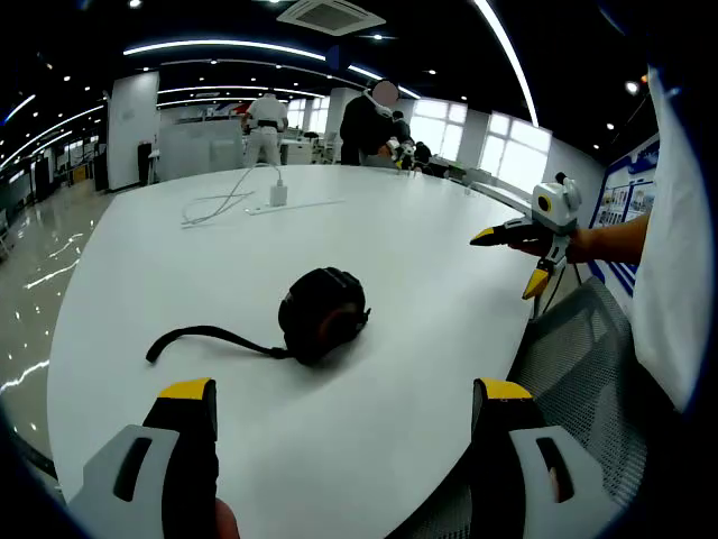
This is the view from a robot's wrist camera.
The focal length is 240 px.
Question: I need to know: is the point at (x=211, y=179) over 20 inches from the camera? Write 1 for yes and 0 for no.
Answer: 1

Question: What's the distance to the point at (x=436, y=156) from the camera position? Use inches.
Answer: I'd say 188.7 inches.

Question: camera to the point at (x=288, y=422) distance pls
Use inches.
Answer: Roughly 6.6 inches from the viewpoint.

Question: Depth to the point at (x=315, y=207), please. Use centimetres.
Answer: Approximately 62.1 centimetres.

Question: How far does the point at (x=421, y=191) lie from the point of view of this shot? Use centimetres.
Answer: I'd estimate 109.6 centimetres.

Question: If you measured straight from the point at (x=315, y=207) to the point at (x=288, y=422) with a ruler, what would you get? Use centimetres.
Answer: About 54.8 centimetres apart.

